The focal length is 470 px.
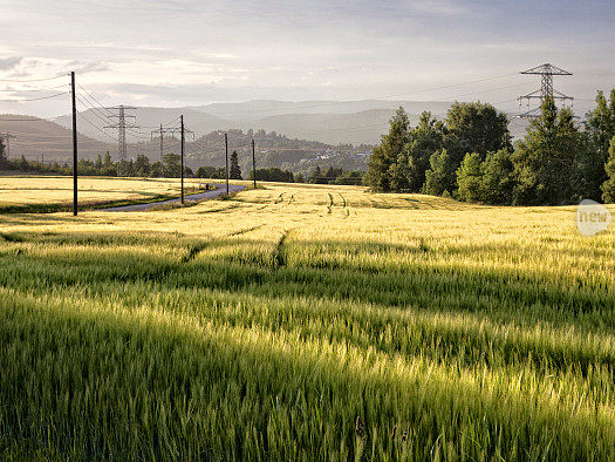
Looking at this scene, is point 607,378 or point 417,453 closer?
point 417,453

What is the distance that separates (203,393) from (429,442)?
1.31 m

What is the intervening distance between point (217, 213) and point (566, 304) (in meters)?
43.3

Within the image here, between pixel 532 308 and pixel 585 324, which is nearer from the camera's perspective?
pixel 585 324

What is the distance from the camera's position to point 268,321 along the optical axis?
501 centimetres

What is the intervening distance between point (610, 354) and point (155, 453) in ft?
11.3

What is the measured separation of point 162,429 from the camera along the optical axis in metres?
2.42

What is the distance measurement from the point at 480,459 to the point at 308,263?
946cm

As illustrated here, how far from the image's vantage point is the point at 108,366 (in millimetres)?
3383

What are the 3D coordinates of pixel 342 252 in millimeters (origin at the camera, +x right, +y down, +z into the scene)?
(987, 584, 12603)

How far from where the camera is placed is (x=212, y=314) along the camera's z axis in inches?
207

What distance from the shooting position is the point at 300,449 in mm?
2184

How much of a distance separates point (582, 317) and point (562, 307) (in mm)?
495

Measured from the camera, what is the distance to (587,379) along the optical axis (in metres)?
3.06

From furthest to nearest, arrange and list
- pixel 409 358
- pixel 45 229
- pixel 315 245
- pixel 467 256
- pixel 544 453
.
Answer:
1. pixel 45 229
2. pixel 315 245
3. pixel 467 256
4. pixel 409 358
5. pixel 544 453

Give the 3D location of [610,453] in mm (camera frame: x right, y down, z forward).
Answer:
(1282, 941, 1854)

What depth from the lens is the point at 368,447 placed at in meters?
2.18

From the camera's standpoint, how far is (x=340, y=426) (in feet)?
7.79

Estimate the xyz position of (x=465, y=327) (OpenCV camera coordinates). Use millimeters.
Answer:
(1568, 957, 4483)

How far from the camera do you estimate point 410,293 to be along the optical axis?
748 cm

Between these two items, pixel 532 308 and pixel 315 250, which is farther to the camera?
pixel 315 250

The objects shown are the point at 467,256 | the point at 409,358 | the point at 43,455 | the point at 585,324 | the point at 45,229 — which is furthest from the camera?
the point at 45,229

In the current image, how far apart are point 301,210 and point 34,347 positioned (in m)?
48.0
